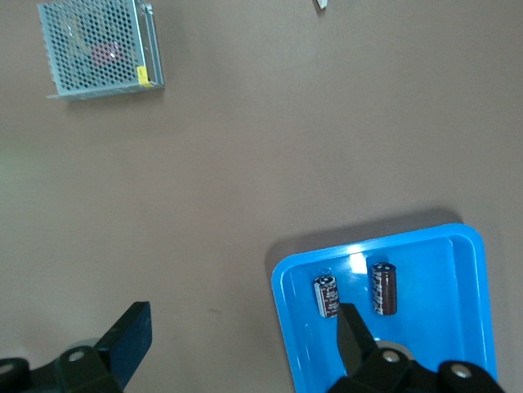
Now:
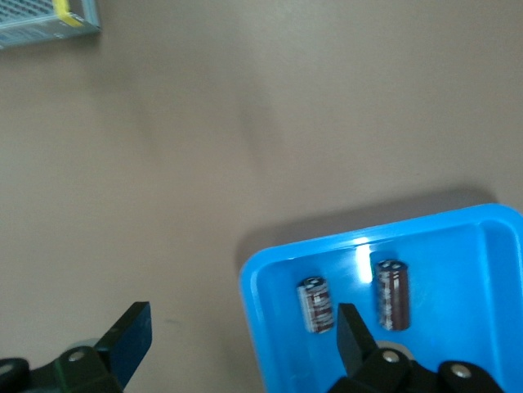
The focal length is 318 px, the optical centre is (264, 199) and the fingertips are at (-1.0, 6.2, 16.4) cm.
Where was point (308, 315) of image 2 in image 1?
[322, 304]
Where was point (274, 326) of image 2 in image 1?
[296, 314]
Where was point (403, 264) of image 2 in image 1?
[392, 266]
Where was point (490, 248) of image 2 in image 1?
[456, 256]
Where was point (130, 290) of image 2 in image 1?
[180, 286]
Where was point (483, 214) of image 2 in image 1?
[451, 230]
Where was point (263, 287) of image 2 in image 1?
[288, 284]
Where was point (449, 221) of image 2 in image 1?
[426, 236]
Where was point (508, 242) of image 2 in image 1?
[469, 252]
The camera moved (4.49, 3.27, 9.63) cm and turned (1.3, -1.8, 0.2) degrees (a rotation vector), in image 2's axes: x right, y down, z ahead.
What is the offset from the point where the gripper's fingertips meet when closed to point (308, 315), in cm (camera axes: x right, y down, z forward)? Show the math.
In image 1: (322, 304)
Lens distortion: small
Without the rotation = (322, 304) rotated by (-1.3, 1.8, -0.2) degrees = (333, 313)
Parallax in x = 333 - 308 = 25 px
Pixels from centre = 333 - 264 = 69 px
Depth = (focal length * move right - pixels from centre * move ahead) / parallax = (318 * 4.49 - 69 * 9.63) / 25 = (1427.82 - 664.47) / 25 = 763.35 / 25 = 30.5 cm
Right of the camera = (x - centre x) * depth / focal length = (308 - 264) * 30.5 / 318 = 4.2 cm
Down from the camera = (y - centre y) * depth / focal length = (315 - 199) * 30.5 / 318 = 11.1 cm
Offset = (right, down, depth) - fingertips = (4.2, 11.1, 30.5) - (-1.0, 6.2, 16.4) = (5.2, 4.9, 14.1) cm
Is that point where the fingertips would close? no
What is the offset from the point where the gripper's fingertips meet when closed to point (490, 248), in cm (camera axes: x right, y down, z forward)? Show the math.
In image 1: (456, 256)
Lens distortion: small
Without the rotation = (456, 256) rotated by (-1.3, 1.8, -0.2) degrees = (471, 264)
Parallax in x = 471 - 490 = -19 px
Pixels from centre = 471 - 264 = 207 px
Depth = (focal length * move right - pixels from centre * move ahead) / parallax = (318 * 4.49 - 207 * 9.63) / (-19) = (1427.82 - 1993.41) / (-19) = -565.59 / (-19) = 29.8 cm
Right of the camera ~ 21.5 cm
Down from the camera ~ 4.6 cm
Offset = (right, down, depth) - fingertips = (21.5, 4.6, 29.8) - (-1.0, 6.2, 16.4) = (22.5, -1.6, 13.4) cm
Is that point where the fingertips would close? no
